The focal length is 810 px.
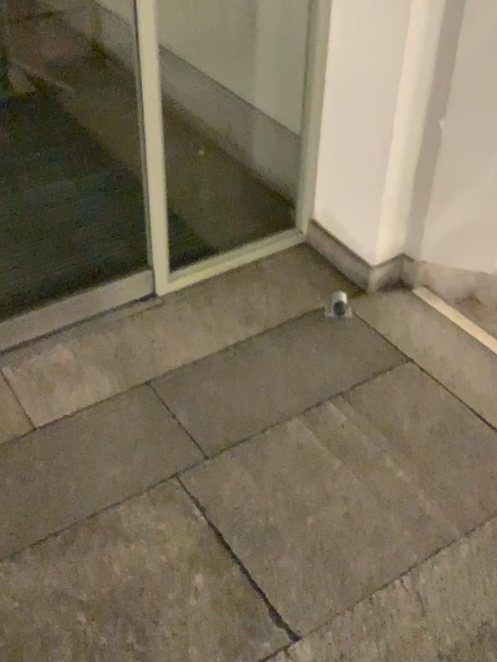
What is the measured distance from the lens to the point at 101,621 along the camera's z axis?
192 cm

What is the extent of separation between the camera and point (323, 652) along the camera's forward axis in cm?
187

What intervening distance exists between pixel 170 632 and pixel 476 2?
6.28ft

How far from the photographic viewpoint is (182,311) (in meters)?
2.74

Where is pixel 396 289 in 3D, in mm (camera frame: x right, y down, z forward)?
(520, -148, 2874)

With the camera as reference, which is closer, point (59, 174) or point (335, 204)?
point (335, 204)

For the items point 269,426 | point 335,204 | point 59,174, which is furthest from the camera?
point 59,174

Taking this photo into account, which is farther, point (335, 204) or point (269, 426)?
point (335, 204)

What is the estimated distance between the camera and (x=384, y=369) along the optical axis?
257cm

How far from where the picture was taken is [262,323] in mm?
2718

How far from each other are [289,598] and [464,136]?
1.60 m

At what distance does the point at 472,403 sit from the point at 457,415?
0.24ft

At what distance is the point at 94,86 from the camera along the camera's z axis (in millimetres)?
4140

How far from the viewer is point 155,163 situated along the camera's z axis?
2.55 m

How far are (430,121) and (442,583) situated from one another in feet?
4.65

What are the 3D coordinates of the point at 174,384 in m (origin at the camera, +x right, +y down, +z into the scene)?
(-0.23, 0.16, 2.49)

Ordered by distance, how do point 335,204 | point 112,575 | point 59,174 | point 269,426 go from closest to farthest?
point 112,575
point 269,426
point 335,204
point 59,174

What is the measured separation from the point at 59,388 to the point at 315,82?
50.8 inches

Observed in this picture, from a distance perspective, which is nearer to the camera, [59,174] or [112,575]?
[112,575]

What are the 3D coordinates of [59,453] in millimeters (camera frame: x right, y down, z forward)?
(-522, 337, 2280)

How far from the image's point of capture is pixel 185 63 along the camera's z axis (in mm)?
3763

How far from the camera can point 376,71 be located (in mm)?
2503

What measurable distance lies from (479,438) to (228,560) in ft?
2.68
